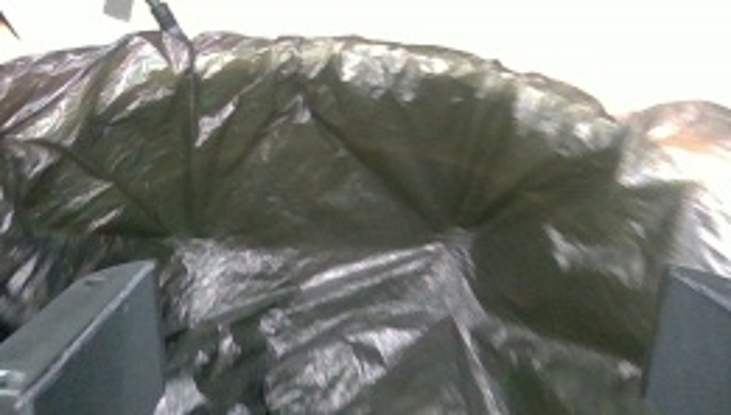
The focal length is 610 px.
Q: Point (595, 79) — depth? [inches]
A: Estimated at 17.3in.
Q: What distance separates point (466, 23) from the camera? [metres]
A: Around 0.457m.
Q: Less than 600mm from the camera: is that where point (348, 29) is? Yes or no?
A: yes
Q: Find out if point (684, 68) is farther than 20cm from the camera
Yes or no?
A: yes
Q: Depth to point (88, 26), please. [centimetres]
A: 24.0cm from the camera.
